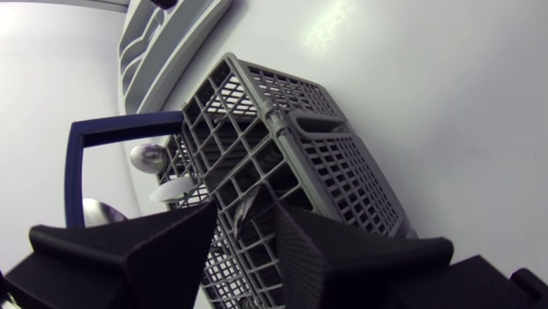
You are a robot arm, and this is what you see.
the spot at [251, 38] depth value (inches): 11.3
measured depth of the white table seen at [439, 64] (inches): 6.3
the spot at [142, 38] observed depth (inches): 18.4
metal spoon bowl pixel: [147, 158]
